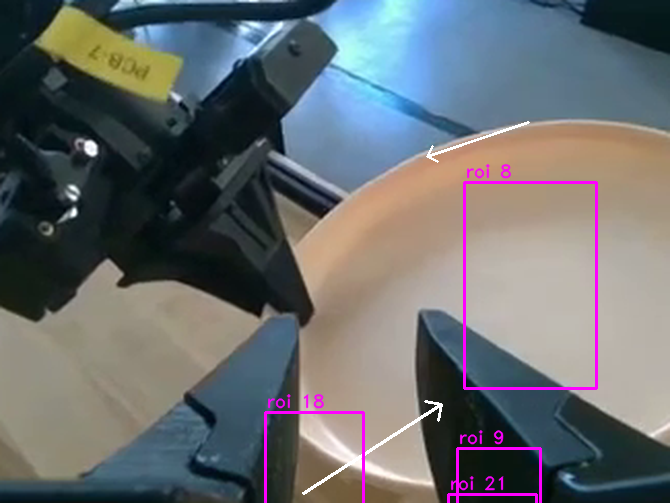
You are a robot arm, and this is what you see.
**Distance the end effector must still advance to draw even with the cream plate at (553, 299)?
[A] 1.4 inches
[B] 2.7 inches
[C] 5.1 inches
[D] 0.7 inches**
[C] 5.1 inches

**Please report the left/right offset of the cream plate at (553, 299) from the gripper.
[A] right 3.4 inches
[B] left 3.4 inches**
[A] right 3.4 inches

